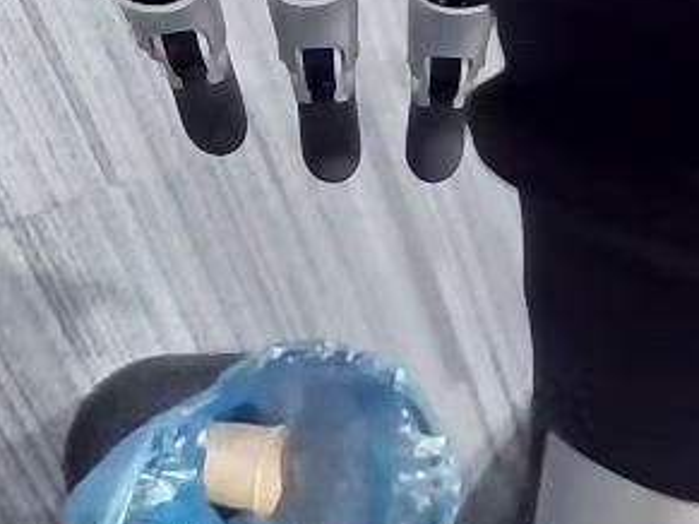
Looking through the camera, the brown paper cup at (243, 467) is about 59.5 centimeters away.
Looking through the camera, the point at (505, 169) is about 6.8 centimeters away.
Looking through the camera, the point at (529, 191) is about 6.5 centimeters away.
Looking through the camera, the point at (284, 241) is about 71.8 centimeters away.
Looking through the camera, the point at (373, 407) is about 50.7 centimeters away.
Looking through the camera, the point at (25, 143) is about 60.2 centimeters away.
